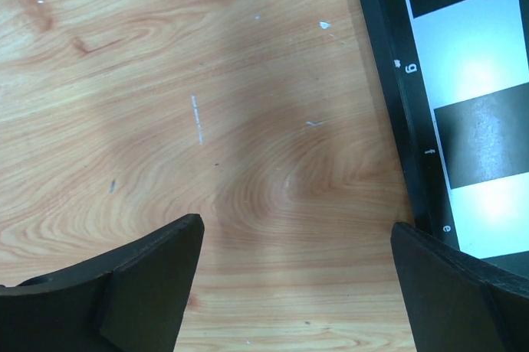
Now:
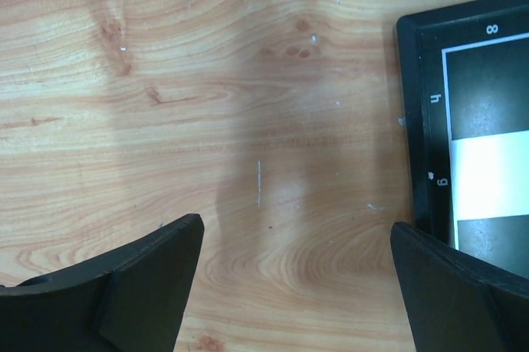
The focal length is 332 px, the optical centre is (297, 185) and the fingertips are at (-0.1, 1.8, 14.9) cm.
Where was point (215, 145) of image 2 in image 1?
[148, 87]
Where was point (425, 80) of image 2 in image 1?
out of view
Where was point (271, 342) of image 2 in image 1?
[240, 287]
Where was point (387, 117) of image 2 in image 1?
[309, 23]
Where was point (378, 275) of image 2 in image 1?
[332, 198]
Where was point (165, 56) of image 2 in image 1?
[82, 1]
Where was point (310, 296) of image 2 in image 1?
[268, 231]
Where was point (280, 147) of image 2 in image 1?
[210, 76]
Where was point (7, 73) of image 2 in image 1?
out of view
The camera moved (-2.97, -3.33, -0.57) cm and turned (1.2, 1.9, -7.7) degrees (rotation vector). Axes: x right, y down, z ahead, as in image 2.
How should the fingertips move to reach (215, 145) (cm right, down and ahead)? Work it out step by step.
Match in image 1: (148, 87)
Lens distortion: small
With the camera's turn undone = (148, 87) rotated by (-1.2, -1.9, 7.7) degrees = (150, 73)
Disparity in y = 73 − 145 = -72 px
Pixels from centre = 73 − 185 = -112 px
Depth = (focal length × move down − pixels from centre × move ahead) / disparity = (332 × (-3.33) − (-112) × (-0.57)) / (-72) = (-1105.56 − 63.84) / (-72) = -1169.4 / (-72) = 16.2 cm
Right of the camera = (x − centre x) × depth / focal length = (215 − 297) × 16.2 / 332 = -4.0 cm
Down from the camera = (y − centre y) × depth / focal length = (145 − 185) × 16.2 / 332 = -2.0 cm
From the fingertips = (right, down, depth) − fingertips = (-4.0, -2.0, 16.2) − (-0.1, 1.8, 14.9) = (-3.9, -3.8, 1.3) cm
Would closing now pinch that exact spot? no
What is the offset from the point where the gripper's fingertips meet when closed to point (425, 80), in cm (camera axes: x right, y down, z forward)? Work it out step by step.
Match in image 1: out of view, so can't triangulate
Estimated depth ≈ 13.1 cm
Right of the camera = (x − centre x) × depth / focal length = (425 − 297) × 13.1 / 332 = 5.1 cm
Down from the camera = (y − centre y) × depth / focal length = (80 − 185) × 13.1 / 332 = -4.1 cm
From the fingertips = (right, down, depth) − fingertips = (5.1, -4.1, 13.1) − (-0.1, 1.8, 14.9) = (5.2, -5.9, -1.8) cm
Would closing now pinch that exact spot? no
